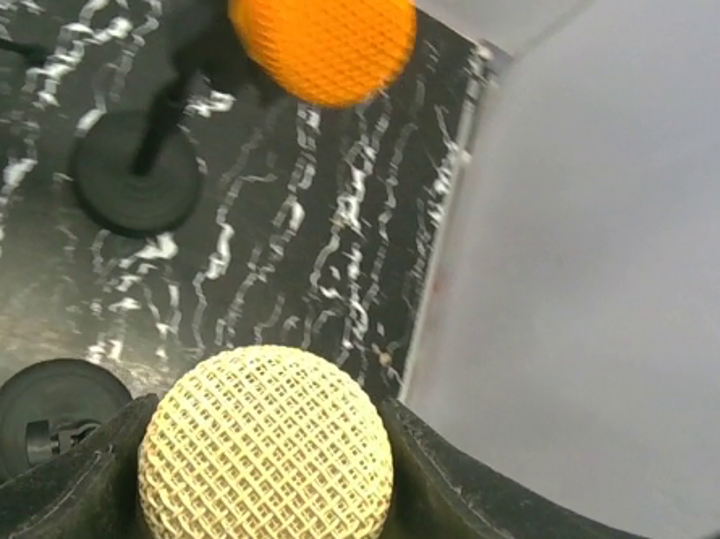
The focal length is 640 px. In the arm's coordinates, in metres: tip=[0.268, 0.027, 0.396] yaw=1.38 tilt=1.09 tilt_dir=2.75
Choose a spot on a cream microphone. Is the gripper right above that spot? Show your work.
Cream microphone: pixel (262, 479)
Where the gripper would land: (268, 411)
Gap right in the picture ≈ -0.014 m
Gap up in the picture ≈ -0.014 m
Picture right, in the arm's axes = (cos(yaw), sin(yaw)) = (cos(1.38), sin(1.38)) = (0.190, 0.982)
Picture up, in the arm's axes = (-sin(yaw), cos(yaw)) = (-0.982, 0.190)
Move = gap right * picture right + gap up * picture up = -0.014 * (0.190, 0.982) + (-0.014) * (-0.982, 0.190) = (0.011, -0.016) m
Target = tip + move = (0.268, 0.027) + (0.011, -0.016) = (0.279, 0.011) m
Length of the move = sqrt(0.011^2 + (-0.016)^2) = 0.019 m
Lined up (within 0.02 m)? 0.019 < 0.02, so yes
